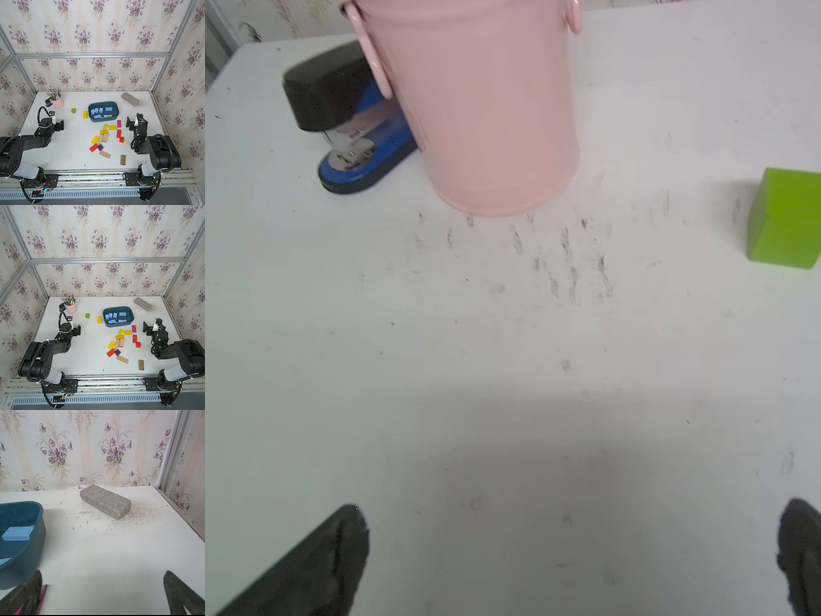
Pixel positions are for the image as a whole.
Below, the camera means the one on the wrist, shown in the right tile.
How much up-down offset separates the stapler at x=348, y=115 from the TCP's approach line in the tool frame? up by 6.4 cm
What about the green cube at x=793, y=218, within 31 cm of the jaw tips? Return a boolean. true
For alignment with the stapler at x=348, y=115, would you move the gripper left or right? left
How much approach distance remains between the fingertips and the stapler at x=348, y=115? ~18.3 cm
